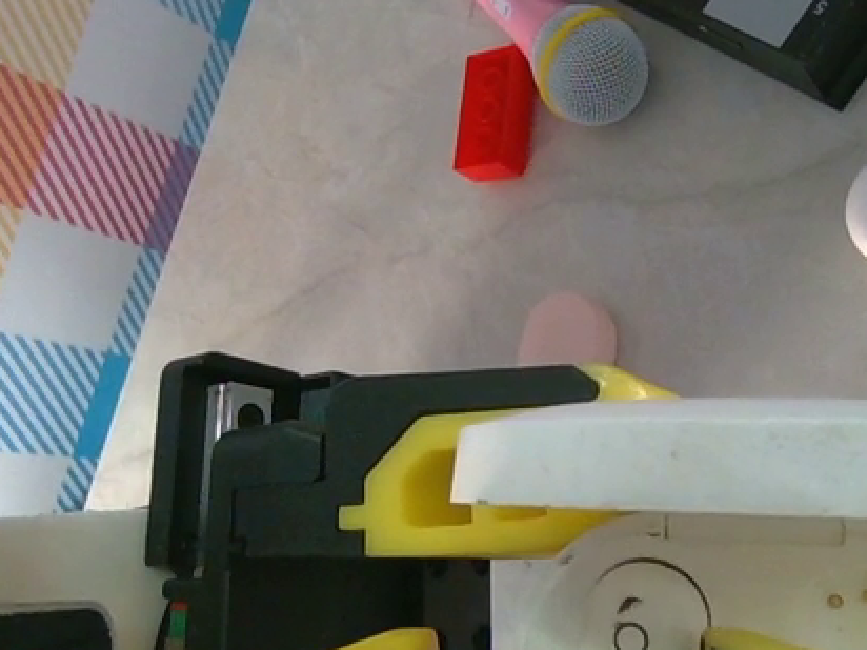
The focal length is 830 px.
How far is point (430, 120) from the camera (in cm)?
47.3
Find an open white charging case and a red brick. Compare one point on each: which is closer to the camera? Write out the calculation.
Open white charging case: pixel (861, 621), depth ≈ 9.1 cm
Red brick: pixel (493, 116), depth ≈ 41.6 cm
Compare the depths: 9.1 < 41.6
Closer to the camera: open white charging case
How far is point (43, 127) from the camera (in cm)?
56.6
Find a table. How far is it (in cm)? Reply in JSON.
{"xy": [777, 337], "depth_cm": 34.0}
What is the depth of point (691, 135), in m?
0.38
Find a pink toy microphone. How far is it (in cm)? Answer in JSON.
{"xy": [546, 38], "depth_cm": 37.1}
